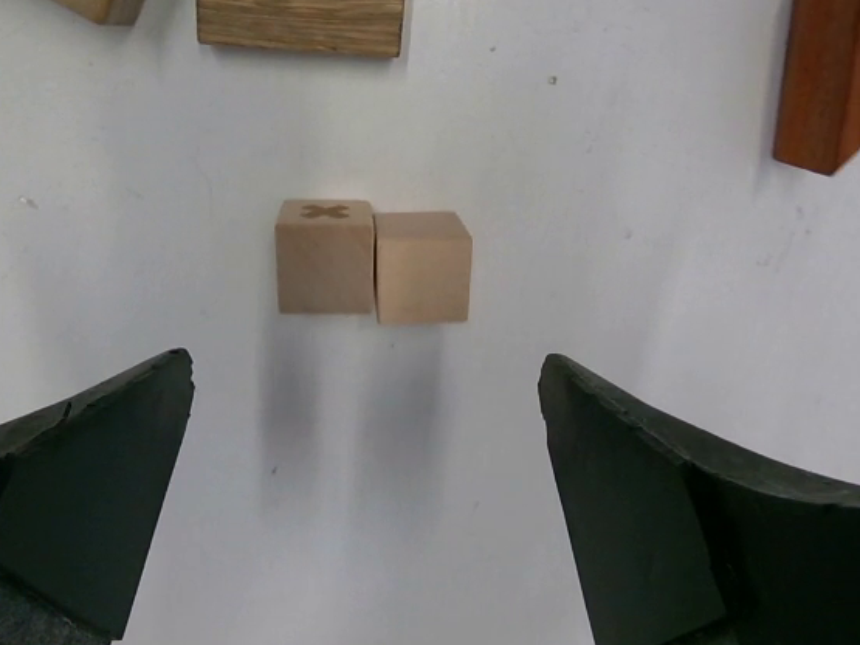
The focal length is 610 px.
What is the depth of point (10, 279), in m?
0.213
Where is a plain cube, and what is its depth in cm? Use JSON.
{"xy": [423, 247], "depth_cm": 18.9}
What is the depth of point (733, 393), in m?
0.255
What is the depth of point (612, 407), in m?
0.105
